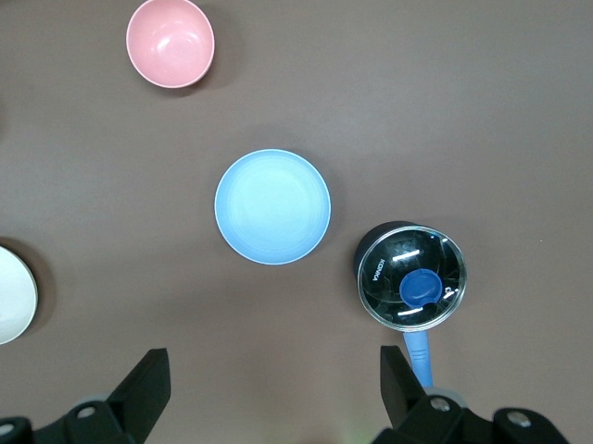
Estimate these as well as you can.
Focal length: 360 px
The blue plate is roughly twenty centimetres across.
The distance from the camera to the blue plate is sixty-five centimetres.
